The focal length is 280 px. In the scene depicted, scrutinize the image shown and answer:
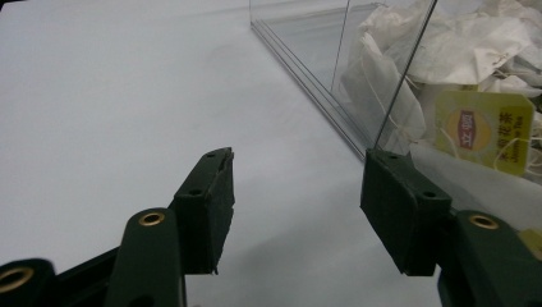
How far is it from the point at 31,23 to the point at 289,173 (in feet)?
0.978

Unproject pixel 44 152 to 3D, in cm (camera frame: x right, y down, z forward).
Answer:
(-12.8, -0.1, 15.6)

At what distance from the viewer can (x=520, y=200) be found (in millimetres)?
88

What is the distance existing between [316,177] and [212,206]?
0.288ft

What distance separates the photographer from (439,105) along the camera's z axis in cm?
10.9

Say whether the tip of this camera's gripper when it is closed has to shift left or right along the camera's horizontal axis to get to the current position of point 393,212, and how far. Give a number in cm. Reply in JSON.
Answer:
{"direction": "right", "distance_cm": 2.4}

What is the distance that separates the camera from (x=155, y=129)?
0.557 ft

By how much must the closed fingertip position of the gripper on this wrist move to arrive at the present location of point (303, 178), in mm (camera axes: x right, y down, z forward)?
(8, 6, 34)

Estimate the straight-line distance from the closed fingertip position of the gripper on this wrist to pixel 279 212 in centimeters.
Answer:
2.9

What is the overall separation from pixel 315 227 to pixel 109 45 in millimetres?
233

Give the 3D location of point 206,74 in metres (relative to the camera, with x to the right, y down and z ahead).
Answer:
(-0.049, -0.060, 0.211)

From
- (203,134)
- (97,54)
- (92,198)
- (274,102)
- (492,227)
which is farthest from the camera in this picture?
(97,54)

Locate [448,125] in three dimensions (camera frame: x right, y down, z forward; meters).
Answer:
(0.068, -0.011, 0.106)

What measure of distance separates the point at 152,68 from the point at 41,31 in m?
0.133

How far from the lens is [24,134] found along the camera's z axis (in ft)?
0.541

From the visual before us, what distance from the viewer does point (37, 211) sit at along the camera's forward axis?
0.131 meters

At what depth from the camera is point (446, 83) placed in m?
0.109

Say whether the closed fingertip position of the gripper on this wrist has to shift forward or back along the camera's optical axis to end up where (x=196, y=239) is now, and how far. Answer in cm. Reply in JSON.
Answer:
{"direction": "back", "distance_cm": 4.6}

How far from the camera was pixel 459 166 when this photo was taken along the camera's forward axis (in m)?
0.105

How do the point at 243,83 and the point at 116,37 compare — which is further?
the point at 116,37

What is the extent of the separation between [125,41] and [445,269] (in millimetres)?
278

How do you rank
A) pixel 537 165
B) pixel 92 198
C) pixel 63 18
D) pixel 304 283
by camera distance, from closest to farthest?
pixel 537 165 → pixel 304 283 → pixel 92 198 → pixel 63 18

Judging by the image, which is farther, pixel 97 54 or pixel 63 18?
pixel 63 18

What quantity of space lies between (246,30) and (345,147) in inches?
6.52

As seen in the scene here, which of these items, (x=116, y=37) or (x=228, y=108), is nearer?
(x=228, y=108)

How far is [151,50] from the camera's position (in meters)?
0.234

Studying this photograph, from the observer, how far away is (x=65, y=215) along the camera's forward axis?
0.130 meters
